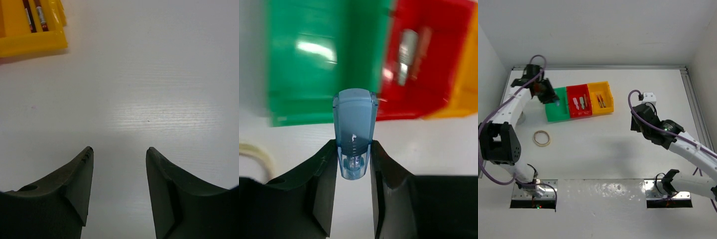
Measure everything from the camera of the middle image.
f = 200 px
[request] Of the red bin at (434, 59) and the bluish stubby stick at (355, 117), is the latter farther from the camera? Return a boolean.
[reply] False
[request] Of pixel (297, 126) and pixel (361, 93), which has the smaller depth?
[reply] Pixel (361, 93).
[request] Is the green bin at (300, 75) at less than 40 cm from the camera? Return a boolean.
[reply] True
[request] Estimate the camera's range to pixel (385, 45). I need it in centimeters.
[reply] 21.1 cm.
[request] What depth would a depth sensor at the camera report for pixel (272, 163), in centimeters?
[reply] 28.9 cm.
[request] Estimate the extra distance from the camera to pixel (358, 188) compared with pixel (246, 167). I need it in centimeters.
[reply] 10.5 cm.
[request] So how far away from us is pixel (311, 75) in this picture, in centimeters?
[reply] 25.8 cm.
